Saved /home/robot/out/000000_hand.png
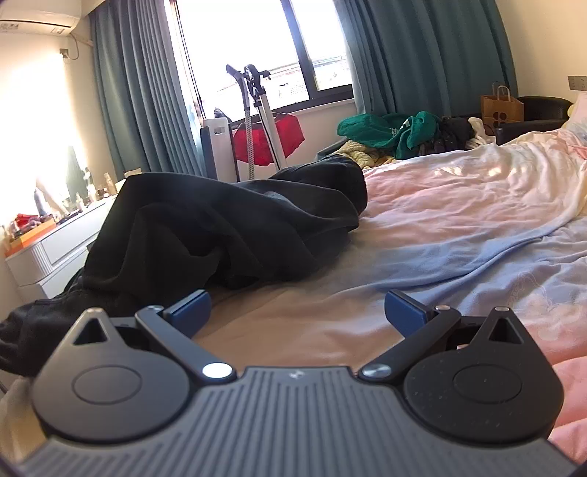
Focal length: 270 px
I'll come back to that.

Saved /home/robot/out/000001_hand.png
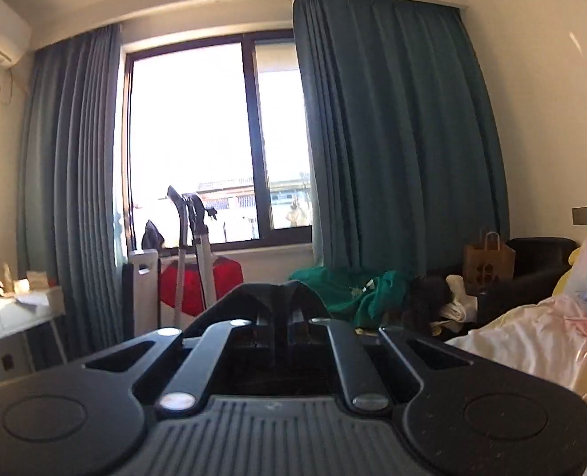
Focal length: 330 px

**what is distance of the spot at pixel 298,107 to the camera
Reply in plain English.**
It's about 1.905 m away.

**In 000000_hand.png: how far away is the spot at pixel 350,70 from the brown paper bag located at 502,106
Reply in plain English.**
Straight line: 0.960 m.

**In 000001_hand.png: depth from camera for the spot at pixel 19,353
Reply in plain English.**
1.428 m.

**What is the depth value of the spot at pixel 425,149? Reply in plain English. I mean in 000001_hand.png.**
Roughly 1.731 m.

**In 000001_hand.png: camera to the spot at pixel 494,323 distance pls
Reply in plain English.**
Roughly 0.739 m.

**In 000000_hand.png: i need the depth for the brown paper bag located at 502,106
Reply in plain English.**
That's 1.170 m.

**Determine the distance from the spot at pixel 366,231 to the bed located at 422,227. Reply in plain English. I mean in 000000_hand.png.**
Close to 0.087 m.

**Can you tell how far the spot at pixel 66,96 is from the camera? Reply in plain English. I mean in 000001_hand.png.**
Roughly 1.616 m from the viewpoint.

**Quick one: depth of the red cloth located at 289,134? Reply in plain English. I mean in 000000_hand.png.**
Estimated at 1.364 m.

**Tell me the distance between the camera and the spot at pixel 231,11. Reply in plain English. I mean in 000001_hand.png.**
Roughly 1.737 m.

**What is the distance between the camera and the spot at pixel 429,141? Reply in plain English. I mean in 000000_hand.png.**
It's roughly 1.191 m from the lens.

